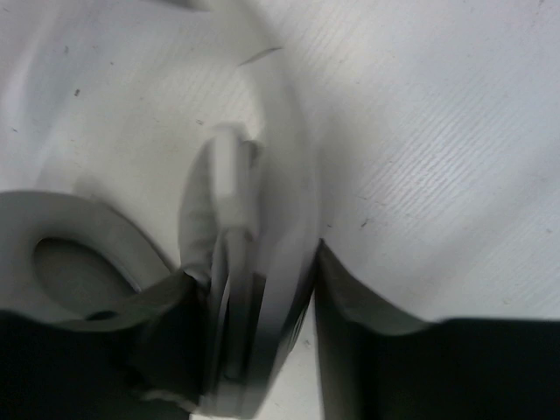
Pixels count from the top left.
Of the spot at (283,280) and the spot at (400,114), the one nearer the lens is the spot at (283,280).
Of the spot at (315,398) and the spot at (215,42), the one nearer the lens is the spot at (215,42).
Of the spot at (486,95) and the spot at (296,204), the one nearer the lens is the spot at (296,204).
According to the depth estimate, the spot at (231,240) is ten centimetres from the camera.
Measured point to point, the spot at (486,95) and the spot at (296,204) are eleven centimetres apart.
